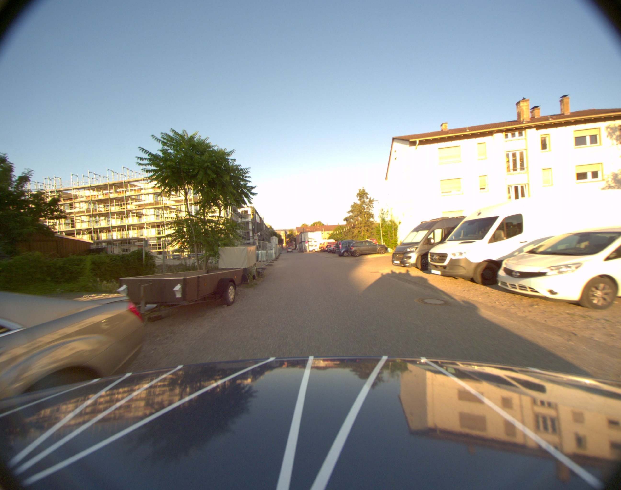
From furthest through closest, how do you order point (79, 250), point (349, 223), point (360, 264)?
1. point (349, 223)
2. point (360, 264)
3. point (79, 250)

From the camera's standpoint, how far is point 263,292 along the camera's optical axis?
26.4 feet

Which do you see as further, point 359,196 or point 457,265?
point 359,196

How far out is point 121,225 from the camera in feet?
99.9

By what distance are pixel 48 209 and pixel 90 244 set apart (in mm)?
2497

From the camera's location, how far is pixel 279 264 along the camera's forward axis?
67.5 feet

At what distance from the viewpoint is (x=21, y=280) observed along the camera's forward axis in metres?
5.30

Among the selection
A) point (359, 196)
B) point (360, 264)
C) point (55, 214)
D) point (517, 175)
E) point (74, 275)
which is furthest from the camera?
point (359, 196)

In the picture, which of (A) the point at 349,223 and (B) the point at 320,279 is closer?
(B) the point at 320,279

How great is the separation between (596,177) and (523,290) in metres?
23.6

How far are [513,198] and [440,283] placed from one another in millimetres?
16246

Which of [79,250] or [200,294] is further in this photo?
[79,250]

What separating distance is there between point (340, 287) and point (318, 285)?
108cm

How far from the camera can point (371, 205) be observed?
69801 mm

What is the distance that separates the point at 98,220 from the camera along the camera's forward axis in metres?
38.3

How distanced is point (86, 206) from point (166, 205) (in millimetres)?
18116

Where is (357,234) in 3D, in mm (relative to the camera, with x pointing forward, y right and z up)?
(72678, 15376, 4435)

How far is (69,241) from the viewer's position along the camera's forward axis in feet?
31.0

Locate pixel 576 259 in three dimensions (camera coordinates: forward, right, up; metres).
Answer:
(4.44, 5.40, -0.24)

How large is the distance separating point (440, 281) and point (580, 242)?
3813 millimetres

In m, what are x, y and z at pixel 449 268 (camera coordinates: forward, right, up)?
(6.79, 4.29, -0.65)

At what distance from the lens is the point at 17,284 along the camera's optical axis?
206 inches

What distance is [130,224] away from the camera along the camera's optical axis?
3027 cm
